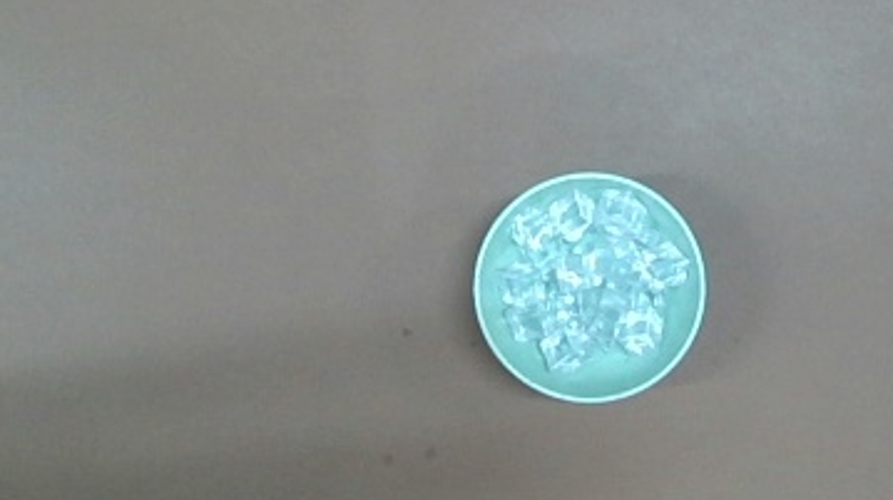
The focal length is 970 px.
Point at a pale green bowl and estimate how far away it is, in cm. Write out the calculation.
Pixel: (618, 374)
Edge pixels: (473, 287), (705, 287)
Size in the image = 705 - 473 = 232 px
Real size ≈ 13.7 cm
Depth = focal length × real size / size in the image = 970 × 13.7 / 232 = 57.3 cm
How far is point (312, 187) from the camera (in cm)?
60.1
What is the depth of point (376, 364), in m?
0.612
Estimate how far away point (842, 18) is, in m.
0.586
